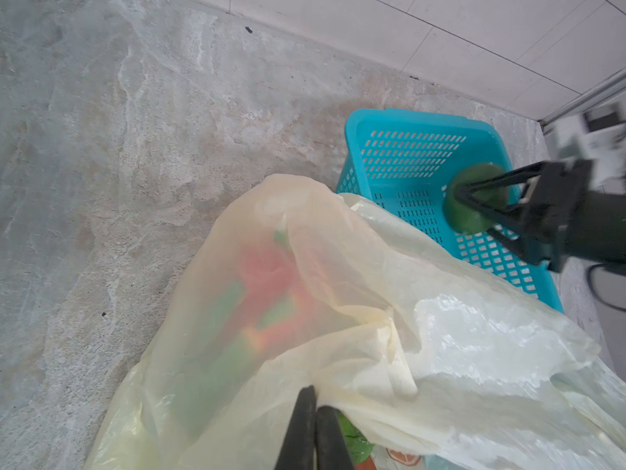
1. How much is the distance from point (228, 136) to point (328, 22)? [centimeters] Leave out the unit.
25.7
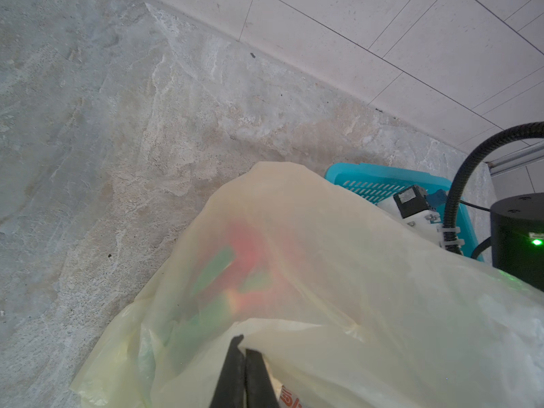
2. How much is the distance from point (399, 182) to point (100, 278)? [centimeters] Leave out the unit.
42.1
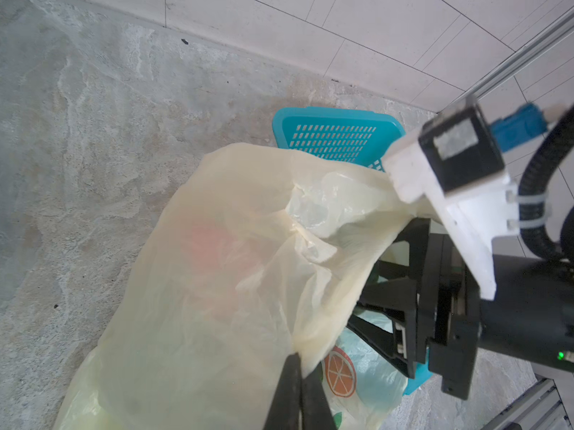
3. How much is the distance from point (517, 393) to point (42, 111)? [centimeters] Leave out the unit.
93.7
